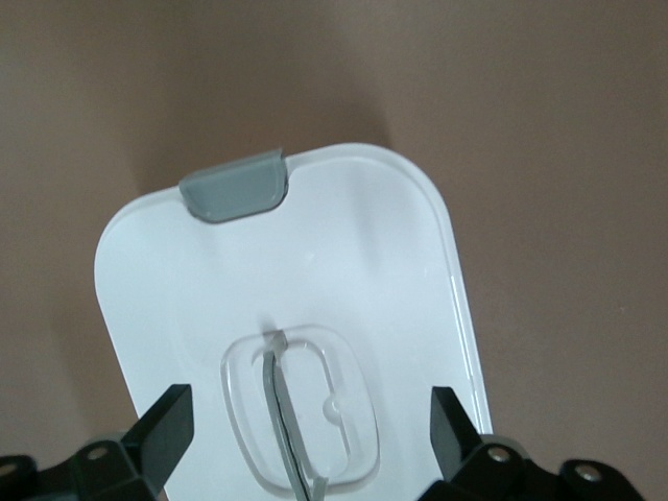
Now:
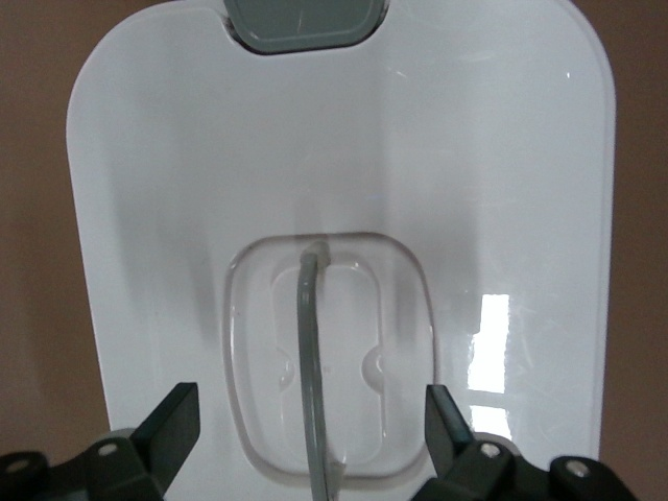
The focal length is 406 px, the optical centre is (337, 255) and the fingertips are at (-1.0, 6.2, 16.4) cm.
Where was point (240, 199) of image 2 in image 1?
[220, 316]
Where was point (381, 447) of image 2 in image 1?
[348, 462]
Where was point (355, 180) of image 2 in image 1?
[292, 293]
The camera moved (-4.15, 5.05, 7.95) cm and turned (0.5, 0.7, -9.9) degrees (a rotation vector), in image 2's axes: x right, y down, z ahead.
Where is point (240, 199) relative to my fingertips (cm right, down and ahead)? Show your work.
Same point in image 1: (220, 316)
Lens distortion: small
Without the rotation = (220, 316) rotated by (-0.5, -0.7, 9.9) degrees = (205, 298)
Shift in y = 298 - 199 = 99 px
Pixels from centre = 298 - 255 = 43 px
Depth = (focal length * move down - pixels from centre * move ahead) / shift = (406 * 5.05 - 43 * 7.95) / 99 = (2050.3 - 341.85) / 99 = 1708.45 / 99 = 17.3 cm
Right of the camera = (x - centre x) * depth / focal length = (240 - 337) * 17.3 / 406 = -4.1 cm
Down from the camera = (y - centre y) * depth / focal length = (199 - 255) * 17.3 / 406 = -2.4 cm
From the fingertips = (right, down, depth) - fingertips = (-4.1, -2.4, 17.3) - (-1.0, 6.2, 16.4) = (-3.1, -8.6, 0.9) cm
Between the fingers? no
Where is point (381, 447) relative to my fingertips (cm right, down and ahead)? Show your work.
Same point in image 1: (348, 462)
Lens distortion: small
Without the rotation = (348, 462) rotated by (-0.5, -0.7, 9.9) degrees = (307, 465)
Shift in x = 307 - 381 = -74 px
Pixels from centre = 307 - 337 = -30 px
Depth = (focal length * move right - pixels from centre * move ahead) / shift = (406 * (-4.15) - (-30) * 7.95) / (-74) = (-1684.9 - (-238.5)) / (-74) = -1446.4 / (-74) = 19.5 cm
Right of the camera = (x - centre x) * depth / focal length = (381 - 337) * 19.5 / 406 = 2.1 cm
Down from the camera = (y - centre y) * depth / focal length = (447 - 255) * 19.5 / 406 = 9.2 cm
From the fingertips = (right, down, depth) - fingertips = (2.1, 9.2, 19.5) - (-1.0, 6.2, 16.4) = (3.1, 3.0, 3.1) cm
Between the fingers? no
